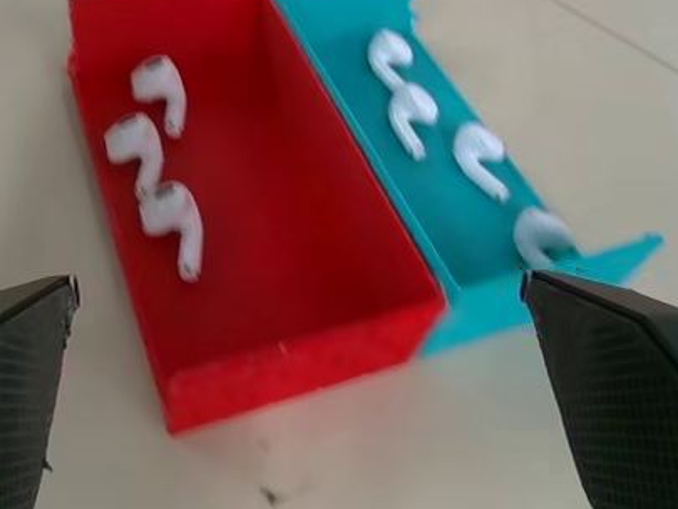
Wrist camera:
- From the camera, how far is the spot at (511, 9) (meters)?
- The depth is 0.350 m.
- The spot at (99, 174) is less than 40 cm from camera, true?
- Yes.
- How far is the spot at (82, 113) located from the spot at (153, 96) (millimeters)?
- Around 27 mm.
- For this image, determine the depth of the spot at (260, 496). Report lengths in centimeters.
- Roughly 17.9 cm.
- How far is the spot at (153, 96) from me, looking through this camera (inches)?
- Around 9.6 in.
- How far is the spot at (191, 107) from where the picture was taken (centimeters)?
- The spot at (191, 107) sits about 25.4 cm away.
